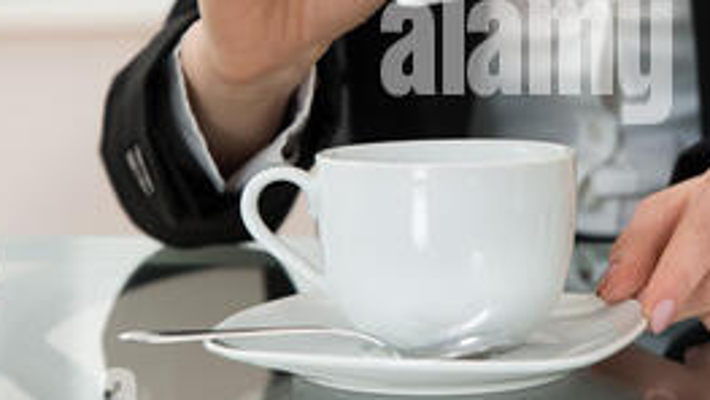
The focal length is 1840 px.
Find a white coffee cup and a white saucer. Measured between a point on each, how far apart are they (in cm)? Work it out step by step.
White coffee cup: at (433, 236), depth ≈ 60.3 cm
White saucer: at (395, 374), depth ≈ 58.2 cm
Gap across the image ≈ 4.3 cm
Depth gap = 60.3 - 58.2 = 2.1 cm
Total distance = √(gap across the image² + depth gap²) = √(4.3² + 2.1²) = 4.8 cm
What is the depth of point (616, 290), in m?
0.696
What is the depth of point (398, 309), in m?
0.612
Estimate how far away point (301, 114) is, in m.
0.918
